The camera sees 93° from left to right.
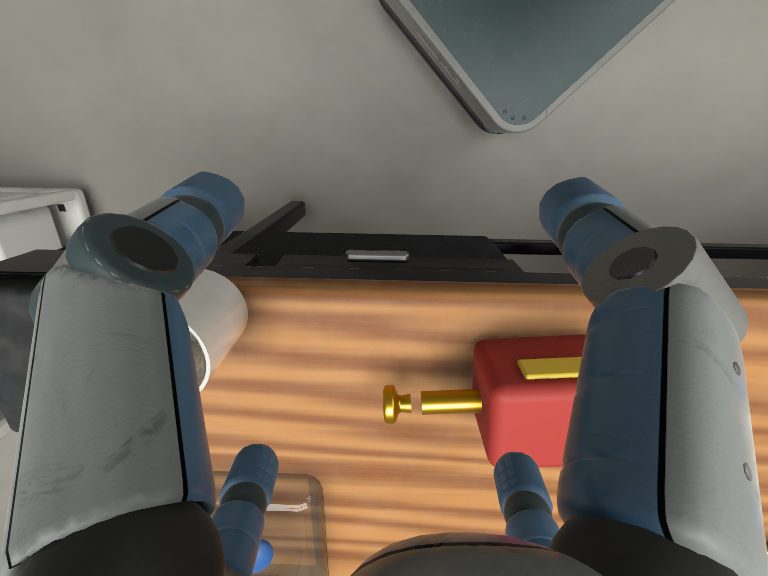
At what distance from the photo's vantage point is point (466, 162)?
1.007 metres

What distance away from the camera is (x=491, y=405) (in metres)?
0.304

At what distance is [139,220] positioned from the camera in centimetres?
7.7

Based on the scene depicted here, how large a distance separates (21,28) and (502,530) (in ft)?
4.907

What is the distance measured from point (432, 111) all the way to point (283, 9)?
43.1 cm

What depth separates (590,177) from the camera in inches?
39.92

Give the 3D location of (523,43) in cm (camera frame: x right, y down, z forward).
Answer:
(26.1, -45.7, 68.7)

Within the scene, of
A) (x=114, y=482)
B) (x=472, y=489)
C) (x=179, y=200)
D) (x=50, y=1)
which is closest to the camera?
(x=114, y=482)

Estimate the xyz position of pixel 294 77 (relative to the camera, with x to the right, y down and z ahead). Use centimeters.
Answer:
(-22.9, -53.8, 93.9)

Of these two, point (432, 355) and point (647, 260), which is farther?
point (432, 355)

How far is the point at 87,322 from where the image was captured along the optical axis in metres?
0.057

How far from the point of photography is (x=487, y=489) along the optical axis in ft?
1.500

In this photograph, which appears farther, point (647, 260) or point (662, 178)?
point (662, 178)

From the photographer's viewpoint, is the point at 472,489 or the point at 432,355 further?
the point at 472,489

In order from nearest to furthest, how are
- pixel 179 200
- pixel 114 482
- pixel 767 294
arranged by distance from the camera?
pixel 114 482 → pixel 179 200 → pixel 767 294

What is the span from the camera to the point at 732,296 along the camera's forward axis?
6.8 centimetres

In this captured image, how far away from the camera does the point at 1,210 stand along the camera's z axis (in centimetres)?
82.2

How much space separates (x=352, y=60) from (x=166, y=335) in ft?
3.402

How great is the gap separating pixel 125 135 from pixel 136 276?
1.220 m

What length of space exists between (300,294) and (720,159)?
121.9 cm

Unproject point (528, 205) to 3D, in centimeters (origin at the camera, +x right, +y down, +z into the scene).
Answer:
(41.2, -23.5, 104.8)

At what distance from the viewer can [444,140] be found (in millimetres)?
987

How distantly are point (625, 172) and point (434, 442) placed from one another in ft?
3.185
